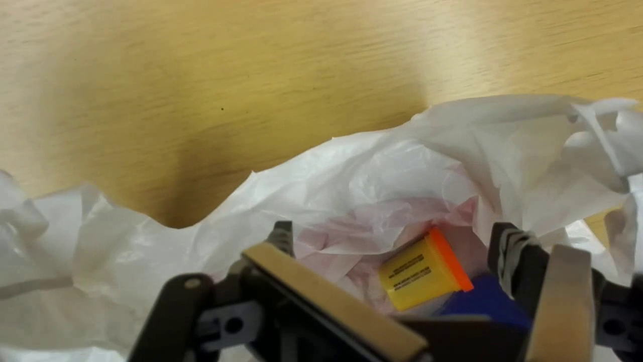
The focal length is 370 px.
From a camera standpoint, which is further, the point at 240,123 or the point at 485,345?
the point at 240,123

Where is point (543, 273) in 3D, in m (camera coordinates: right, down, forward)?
(0.074, 0.030, 0.123)

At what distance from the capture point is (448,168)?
0.238 metres

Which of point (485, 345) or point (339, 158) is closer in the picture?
point (485, 345)

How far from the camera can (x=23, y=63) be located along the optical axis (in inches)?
9.19

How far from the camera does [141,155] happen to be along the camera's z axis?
257 millimetres

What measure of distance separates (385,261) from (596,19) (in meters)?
0.225

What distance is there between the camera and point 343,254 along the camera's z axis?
0.264 metres

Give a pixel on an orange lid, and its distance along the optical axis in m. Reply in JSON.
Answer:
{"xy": [450, 259], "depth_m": 0.245}

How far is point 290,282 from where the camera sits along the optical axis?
98 mm

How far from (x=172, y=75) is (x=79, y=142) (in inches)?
3.14

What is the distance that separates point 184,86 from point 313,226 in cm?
12.8

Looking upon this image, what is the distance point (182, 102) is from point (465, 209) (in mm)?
207

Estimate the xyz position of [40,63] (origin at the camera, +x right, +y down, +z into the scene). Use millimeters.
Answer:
(-179, -76, 234)

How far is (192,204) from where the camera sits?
271 mm

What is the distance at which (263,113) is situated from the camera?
256 millimetres

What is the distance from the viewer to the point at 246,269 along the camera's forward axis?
0.371ft
